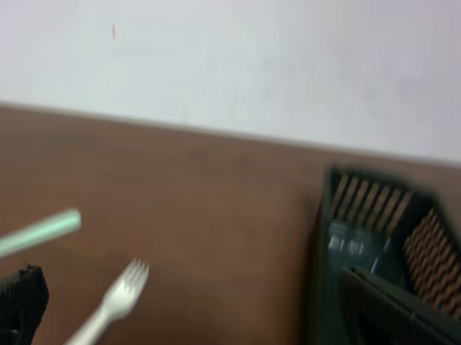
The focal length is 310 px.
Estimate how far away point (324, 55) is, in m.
0.525
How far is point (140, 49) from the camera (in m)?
0.556
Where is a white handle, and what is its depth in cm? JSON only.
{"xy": [94, 329], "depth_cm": 27.7}
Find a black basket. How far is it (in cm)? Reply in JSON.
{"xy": [384, 229], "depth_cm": 38.5}
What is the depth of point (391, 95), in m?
0.552
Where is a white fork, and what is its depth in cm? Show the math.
Pixel: (124, 291)
Edges: (102, 302), (122, 317)
Apparent span = sqrt((122 - 102)**2 + (317 - 302)**2) = 25 px
Actual span ~ 2.4 cm
Depth = focal length * actual span / apparent span = 310 * 2.4 / 25 = 29.8 cm
